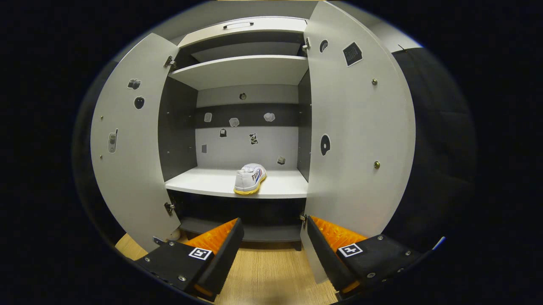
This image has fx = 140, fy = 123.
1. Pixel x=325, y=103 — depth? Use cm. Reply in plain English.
Approximately 23 centimetres.
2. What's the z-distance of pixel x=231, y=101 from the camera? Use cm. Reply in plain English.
Maybe 56 centimetres.
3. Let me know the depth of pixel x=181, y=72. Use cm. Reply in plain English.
About 30 centimetres from the camera.
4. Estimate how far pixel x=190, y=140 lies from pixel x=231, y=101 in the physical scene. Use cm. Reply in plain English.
About 28 centimetres, straight-line.
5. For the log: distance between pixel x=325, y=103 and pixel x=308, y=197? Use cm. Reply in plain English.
About 26 centimetres apart.
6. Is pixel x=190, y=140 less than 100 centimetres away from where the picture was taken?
yes
